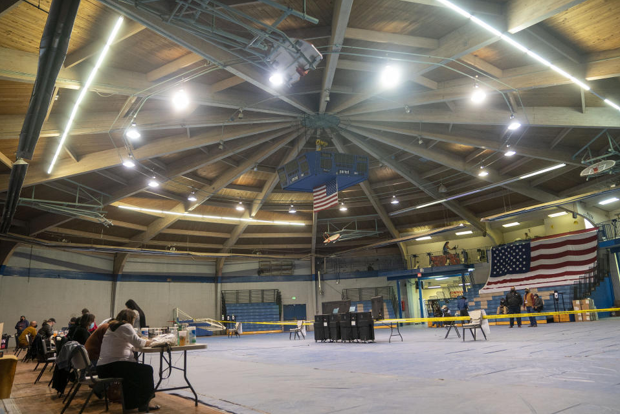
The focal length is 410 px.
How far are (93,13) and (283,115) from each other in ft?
23.1

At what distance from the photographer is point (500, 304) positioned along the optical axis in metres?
24.2

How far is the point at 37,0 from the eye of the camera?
781 cm

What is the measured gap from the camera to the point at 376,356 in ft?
35.4

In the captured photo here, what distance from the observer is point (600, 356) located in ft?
25.3

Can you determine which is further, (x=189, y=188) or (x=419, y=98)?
(x=189, y=188)

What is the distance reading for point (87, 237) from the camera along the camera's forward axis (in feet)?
84.3

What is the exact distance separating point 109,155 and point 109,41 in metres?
6.65

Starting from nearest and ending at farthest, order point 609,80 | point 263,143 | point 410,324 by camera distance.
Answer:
point 609,80 < point 263,143 < point 410,324

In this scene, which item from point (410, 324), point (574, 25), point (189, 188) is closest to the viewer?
point (574, 25)

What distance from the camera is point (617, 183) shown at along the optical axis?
2097cm

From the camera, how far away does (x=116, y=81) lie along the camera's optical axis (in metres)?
10.6

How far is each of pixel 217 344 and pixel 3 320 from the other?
1250 cm

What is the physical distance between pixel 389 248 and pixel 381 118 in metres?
21.3

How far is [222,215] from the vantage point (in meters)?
26.0

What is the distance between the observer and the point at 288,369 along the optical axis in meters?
8.88

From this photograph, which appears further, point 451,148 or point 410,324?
point 410,324

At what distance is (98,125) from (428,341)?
1303cm

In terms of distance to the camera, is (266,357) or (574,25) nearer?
(574,25)

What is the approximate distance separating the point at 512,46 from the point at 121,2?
933cm

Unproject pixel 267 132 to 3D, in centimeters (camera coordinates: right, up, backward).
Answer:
(-167, 292, -1597)

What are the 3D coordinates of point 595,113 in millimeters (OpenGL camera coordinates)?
(9355, 3059, -13342)

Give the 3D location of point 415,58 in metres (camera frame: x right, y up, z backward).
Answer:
(2.89, 4.05, -11.11)
